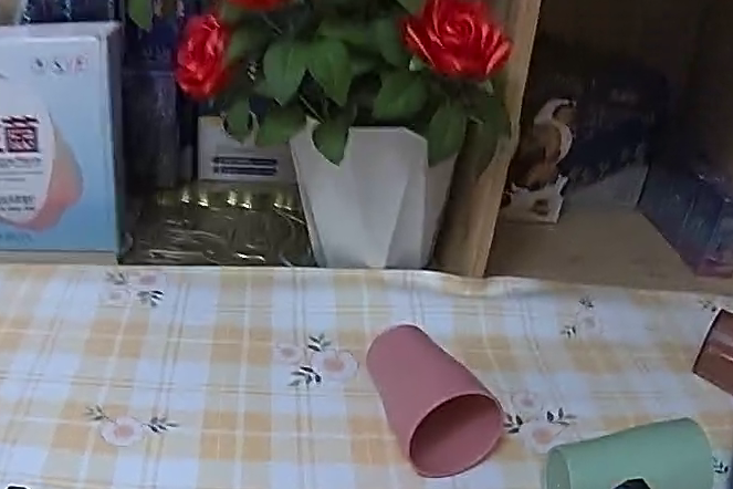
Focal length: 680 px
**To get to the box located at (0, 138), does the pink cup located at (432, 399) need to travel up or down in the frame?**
Up.

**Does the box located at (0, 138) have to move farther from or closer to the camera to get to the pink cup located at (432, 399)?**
Closer.

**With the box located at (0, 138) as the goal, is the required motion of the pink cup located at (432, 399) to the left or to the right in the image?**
Left.

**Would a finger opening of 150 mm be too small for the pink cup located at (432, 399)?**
Nope.

